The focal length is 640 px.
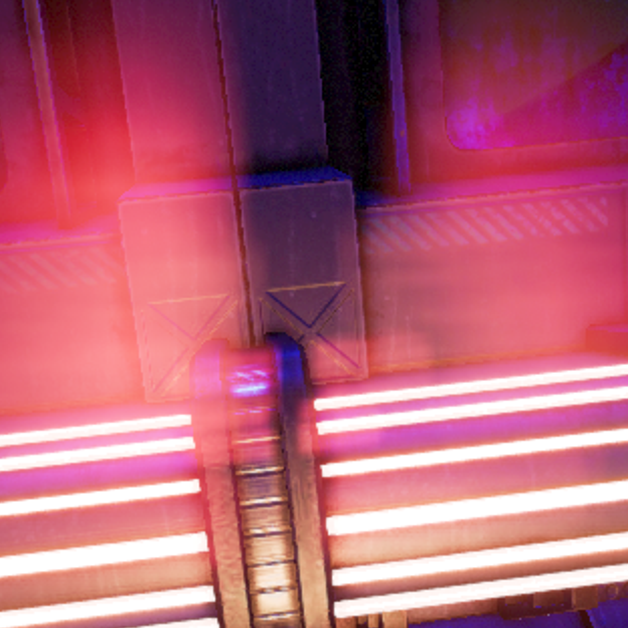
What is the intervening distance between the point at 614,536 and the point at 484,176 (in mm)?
1854

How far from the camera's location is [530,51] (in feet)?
11.2

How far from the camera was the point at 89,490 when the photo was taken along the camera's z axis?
1.72 metres

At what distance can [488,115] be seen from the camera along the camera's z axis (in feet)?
11.1

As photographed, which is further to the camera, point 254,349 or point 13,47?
point 13,47

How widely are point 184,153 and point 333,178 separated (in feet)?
2.69

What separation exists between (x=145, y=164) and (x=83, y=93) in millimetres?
422

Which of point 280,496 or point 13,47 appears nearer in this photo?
point 280,496

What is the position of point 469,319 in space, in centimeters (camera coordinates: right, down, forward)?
(63, 4, 267)

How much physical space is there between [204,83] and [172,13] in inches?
12.0

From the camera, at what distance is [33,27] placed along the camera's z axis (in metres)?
2.61

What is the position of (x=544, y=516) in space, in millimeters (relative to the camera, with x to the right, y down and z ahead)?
(671, 598, 1839)

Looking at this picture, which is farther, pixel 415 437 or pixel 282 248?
pixel 282 248

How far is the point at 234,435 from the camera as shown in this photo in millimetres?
1708

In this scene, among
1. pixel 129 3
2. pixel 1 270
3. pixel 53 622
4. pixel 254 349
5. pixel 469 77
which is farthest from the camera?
pixel 469 77

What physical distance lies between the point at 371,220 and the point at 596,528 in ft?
4.56

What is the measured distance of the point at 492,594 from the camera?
2016 millimetres

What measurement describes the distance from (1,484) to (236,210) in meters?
1.25

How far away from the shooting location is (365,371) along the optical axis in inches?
98.1

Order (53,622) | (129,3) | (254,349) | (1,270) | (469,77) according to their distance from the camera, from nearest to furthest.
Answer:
(53,622)
(254,349)
(1,270)
(129,3)
(469,77)

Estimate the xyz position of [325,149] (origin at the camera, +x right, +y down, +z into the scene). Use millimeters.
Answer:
(43, -703, 3015)

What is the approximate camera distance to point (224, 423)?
166 cm

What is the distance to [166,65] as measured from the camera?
2935mm
